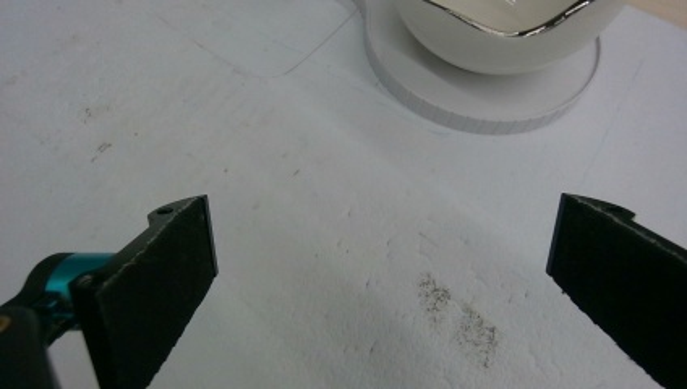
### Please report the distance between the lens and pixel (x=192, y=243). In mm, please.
83 millimeters

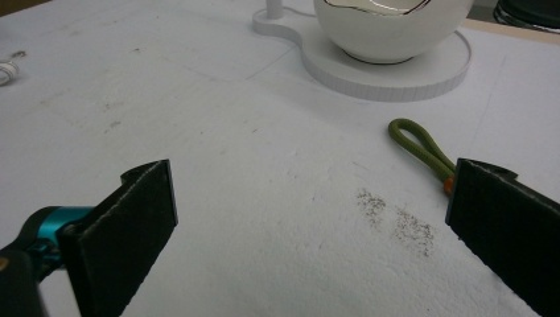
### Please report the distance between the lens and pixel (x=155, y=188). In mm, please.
80 millimeters

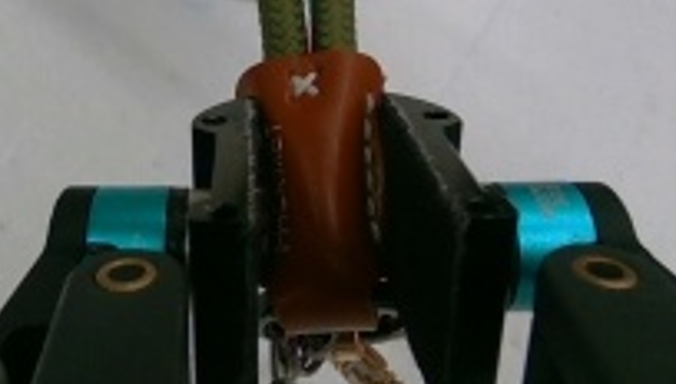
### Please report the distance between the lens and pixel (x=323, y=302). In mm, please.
87 millimeters

